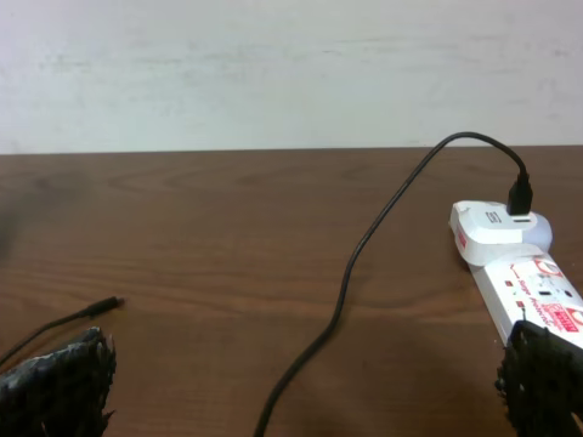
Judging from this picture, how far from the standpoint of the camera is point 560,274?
0.309m

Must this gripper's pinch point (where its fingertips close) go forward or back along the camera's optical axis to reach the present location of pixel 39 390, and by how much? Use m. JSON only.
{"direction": "back", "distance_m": 0.025}

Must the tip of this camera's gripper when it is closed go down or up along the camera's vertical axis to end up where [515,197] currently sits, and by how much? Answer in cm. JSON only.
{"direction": "up", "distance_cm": 5.2}

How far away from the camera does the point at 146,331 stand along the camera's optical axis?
32.1cm

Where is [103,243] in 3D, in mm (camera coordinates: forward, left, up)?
(433, 205, -27)

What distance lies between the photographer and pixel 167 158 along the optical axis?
623 mm

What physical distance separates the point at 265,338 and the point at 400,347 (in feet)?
0.334

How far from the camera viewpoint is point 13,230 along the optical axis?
473mm

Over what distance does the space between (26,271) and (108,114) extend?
0.310 m

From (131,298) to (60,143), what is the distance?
43.1 centimetres

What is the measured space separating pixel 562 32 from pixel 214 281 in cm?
54.0

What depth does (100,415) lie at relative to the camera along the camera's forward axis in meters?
0.088

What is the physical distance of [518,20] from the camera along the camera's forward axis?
502 mm

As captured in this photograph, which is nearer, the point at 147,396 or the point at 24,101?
the point at 147,396

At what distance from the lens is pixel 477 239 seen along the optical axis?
12.35 inches

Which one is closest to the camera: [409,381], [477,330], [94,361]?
[94,361]

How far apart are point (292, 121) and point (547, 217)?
36.1cm

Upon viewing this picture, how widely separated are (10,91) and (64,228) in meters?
0.313

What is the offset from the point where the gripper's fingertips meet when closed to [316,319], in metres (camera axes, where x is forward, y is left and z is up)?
(0.223, -0.019, -0.047)

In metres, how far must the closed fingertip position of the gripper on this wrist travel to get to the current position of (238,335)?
0.228

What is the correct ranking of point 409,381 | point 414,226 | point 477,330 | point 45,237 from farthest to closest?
point 45,237 > point 414,226 > point 477,330 > point 409,381

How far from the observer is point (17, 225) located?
1.576 ft

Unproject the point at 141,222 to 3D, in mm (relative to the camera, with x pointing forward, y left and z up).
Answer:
(465, 175, -5)

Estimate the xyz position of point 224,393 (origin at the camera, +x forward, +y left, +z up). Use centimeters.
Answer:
(26.9, 4.6, -12.0)

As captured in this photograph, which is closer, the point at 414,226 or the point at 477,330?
the point at 477,330

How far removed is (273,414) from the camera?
25.3cm

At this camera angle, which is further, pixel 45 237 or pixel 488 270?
pixel 45 237
